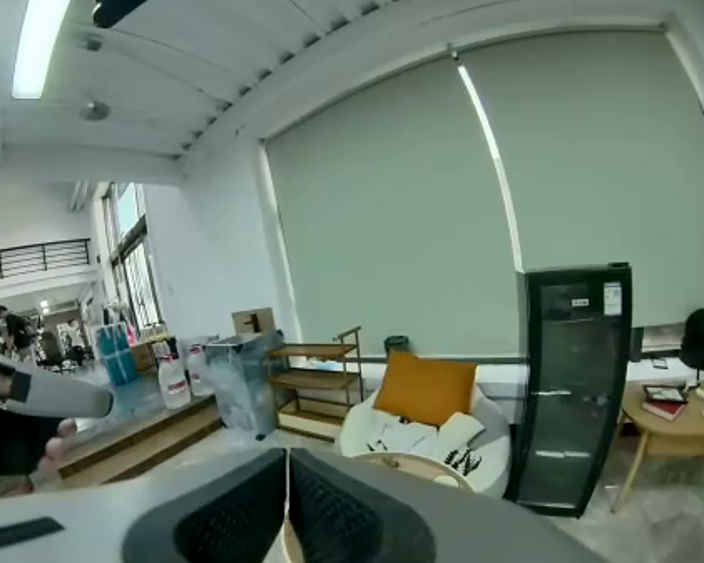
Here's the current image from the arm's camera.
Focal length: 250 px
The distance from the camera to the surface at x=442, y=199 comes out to 1.65 metres.
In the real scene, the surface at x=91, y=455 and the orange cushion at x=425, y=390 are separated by 2.45 metres, point to point.
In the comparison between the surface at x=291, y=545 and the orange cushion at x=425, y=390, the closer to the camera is the surface at x=291, y=545.
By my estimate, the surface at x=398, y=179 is 1.75 metres from the camera.
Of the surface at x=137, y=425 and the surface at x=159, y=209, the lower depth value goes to the surface at x=137, y=425.
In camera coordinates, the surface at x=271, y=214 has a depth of 2.16 metres.
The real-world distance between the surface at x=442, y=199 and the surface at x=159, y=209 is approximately 3.33 metres.
